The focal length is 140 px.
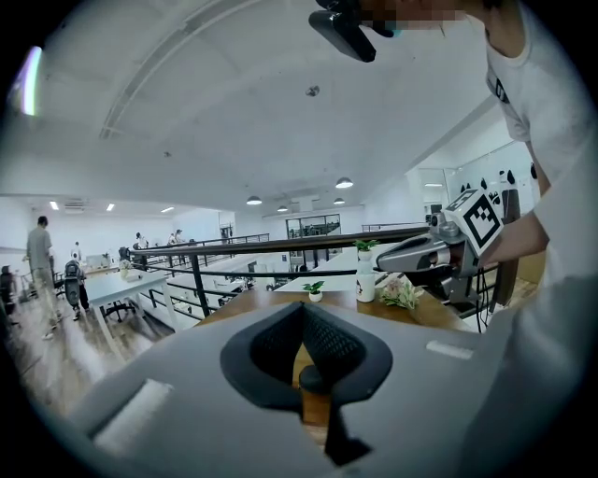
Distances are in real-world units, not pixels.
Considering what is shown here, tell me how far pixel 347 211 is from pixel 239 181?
4.777 m

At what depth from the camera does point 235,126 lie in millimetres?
2294

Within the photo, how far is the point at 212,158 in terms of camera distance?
3.086 metres

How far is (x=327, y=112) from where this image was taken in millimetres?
2179

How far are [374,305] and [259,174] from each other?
4.711 m

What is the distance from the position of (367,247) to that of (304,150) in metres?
3.650

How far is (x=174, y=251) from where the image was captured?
112.1cm

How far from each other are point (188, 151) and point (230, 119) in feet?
4.790

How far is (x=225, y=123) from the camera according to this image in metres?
2.155

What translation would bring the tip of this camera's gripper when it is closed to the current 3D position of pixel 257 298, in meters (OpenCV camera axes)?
(-0.234, 0.277, 0.585)

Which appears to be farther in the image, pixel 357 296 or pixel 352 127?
pixel 352 127

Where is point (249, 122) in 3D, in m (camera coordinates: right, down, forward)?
(-0.999, -2.268, 2.275)

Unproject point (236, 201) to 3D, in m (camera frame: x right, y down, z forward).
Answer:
(-2.321, -1.291, 4.846)

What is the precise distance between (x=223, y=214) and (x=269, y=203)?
2065mm

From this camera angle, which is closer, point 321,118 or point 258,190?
point 321,118

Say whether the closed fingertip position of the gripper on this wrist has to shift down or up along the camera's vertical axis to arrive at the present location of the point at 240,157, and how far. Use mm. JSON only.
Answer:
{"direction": "up", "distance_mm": 2170}

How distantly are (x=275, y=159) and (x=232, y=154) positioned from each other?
45.66 inches

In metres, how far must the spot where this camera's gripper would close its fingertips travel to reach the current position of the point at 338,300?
0.573

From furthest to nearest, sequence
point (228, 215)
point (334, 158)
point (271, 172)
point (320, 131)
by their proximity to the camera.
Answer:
point (228, 215), point (271, 172), point (334, 158), point (320, 131)

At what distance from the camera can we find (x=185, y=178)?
284.8 centimetres

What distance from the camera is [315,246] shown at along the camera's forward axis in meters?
0.811

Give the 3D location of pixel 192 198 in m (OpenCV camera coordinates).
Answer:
(-2.880, -1.021, 3.195)

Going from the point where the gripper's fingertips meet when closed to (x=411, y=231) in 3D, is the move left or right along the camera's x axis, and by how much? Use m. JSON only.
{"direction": "right", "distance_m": 0.642}

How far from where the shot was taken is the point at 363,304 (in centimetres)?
52.9

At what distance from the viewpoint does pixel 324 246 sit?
803 mm

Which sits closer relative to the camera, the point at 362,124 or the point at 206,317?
the point at 206,317

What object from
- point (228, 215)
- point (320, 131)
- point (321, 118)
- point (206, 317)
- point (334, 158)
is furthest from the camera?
point (228, 215)
